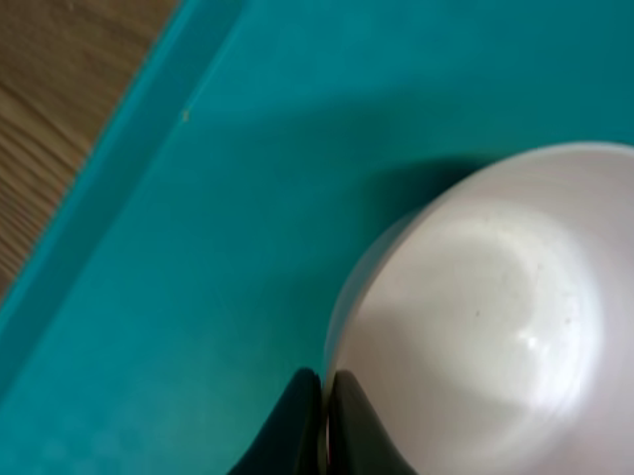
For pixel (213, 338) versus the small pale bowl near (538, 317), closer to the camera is the small pale bowl near (538, 317).
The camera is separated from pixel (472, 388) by 14.0 cm.
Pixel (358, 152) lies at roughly 16.6 cm from the camera.
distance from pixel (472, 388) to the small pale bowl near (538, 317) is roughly 3.2 cm
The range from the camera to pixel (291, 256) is 17.3 cm.
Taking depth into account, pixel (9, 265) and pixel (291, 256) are 12.6 cm apart.
